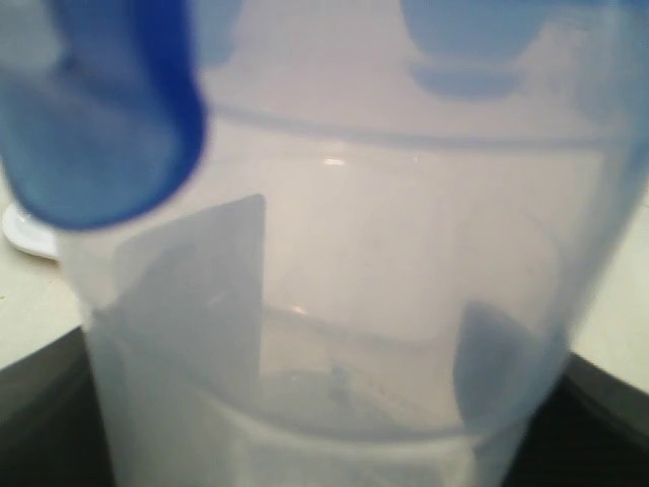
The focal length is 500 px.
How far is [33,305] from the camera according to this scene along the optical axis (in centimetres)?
24.8

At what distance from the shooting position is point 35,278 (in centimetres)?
26.2

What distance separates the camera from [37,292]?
0.837 ft

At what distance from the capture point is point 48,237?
281 millimetres

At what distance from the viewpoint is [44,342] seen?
0.765 feet

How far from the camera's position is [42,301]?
251mm

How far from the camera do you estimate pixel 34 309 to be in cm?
24.7

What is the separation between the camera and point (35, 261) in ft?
0.890

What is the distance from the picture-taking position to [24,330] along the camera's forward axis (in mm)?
237
